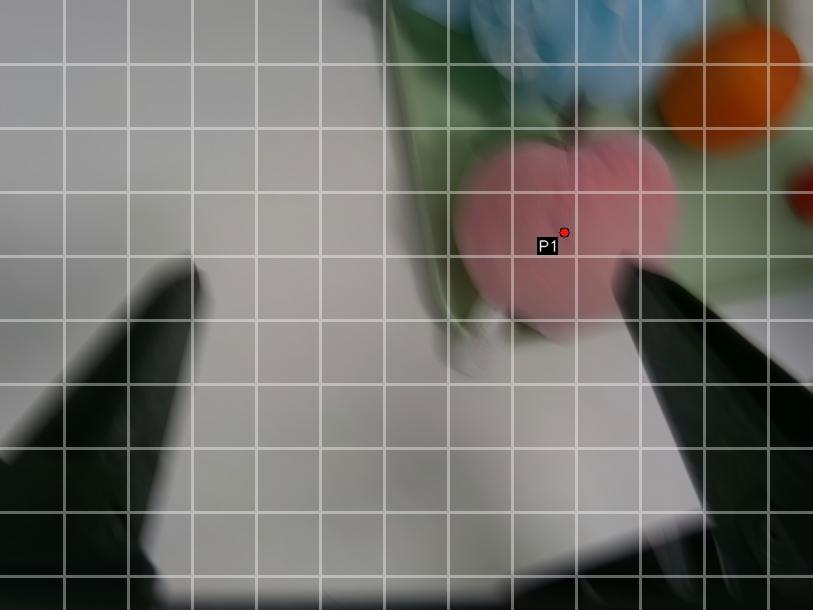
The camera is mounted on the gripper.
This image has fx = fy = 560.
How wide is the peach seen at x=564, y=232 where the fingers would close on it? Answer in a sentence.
It's about 4.4 inches across.
